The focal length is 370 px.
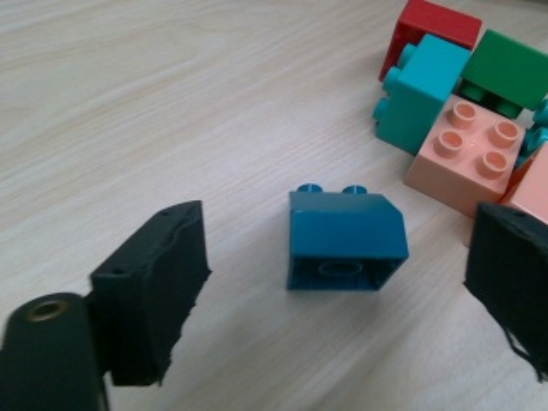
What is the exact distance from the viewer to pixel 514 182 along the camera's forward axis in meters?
0.116

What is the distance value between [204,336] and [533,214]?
0.342 feet

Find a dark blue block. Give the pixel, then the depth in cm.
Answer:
[346,237], 8.9 cm

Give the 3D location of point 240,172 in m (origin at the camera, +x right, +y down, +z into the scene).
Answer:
(-0.013, -0.013, 0.145)

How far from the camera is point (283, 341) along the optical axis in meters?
0.114

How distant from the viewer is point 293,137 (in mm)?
153

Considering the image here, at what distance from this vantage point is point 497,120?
13.4cm

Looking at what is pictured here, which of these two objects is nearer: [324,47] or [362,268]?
[362,268]

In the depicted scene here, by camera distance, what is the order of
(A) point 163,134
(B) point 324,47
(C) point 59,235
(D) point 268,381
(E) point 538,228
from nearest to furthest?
(E) point 538,228
(D) point 268,381
(C) point 59,235
(A) point 163,134
(B) point 324,47

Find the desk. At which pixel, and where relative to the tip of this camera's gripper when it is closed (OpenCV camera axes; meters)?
[117, 103], offset (-0.086, -0.050, 0.051)

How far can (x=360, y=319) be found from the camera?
4.61 inches

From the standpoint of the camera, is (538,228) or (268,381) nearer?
(538,228)

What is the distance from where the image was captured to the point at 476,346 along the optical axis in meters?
0.112

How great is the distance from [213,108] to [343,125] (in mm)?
56

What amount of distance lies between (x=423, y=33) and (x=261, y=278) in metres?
0.114

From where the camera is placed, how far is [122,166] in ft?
0.479

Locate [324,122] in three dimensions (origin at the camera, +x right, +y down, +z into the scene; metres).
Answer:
(0.022, -0.035, 0.157)

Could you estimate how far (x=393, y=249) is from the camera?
0.286 feet

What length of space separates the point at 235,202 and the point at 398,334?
0.072 meters
